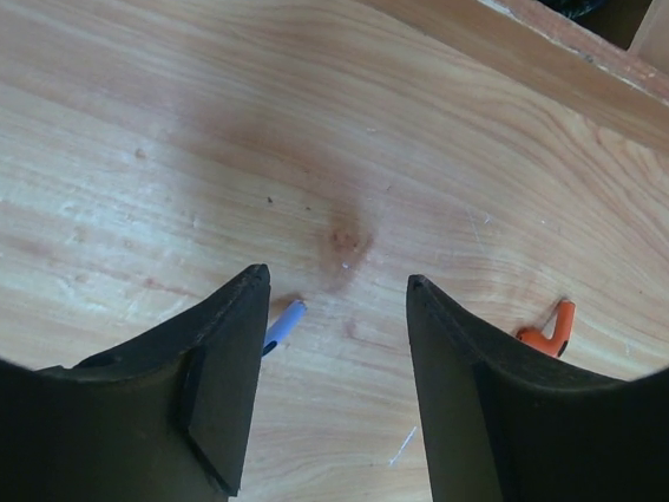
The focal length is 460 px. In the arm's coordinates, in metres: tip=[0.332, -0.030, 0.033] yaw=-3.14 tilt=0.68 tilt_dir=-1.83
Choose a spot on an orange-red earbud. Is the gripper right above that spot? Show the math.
Orange-red earbud: at (553, 345)
Spot straight below the gripper: (321, 258)
Error right in the image ≈ 0.098 m
Error up in the image ≈ -0.039 m
Image right, in the arm's axes = (cos(yaw), sin(yaw)) = (cos(-3.14), sin(-3.14)) = (-1.000, -0.002)
Image up, in the arm's axes = (-sin(yaw), cos(yaw)) = (0.002, -1.000)
Move = error right × image right + error up × image up = 0.098 × (-1.000, -0.002) + (-0.039) × (0.002, -1.000) = (-0.098, 0.039) m
New position = tip + move = (0.332, -0.030) + (-0.098, 0.039) = (0.234, 0.009) m
Length of the move = √((-0.098)² + 0.039²) = 0.105 m
Lined up (within 0.02 m)? 0.105 ≥ 0.02, so no
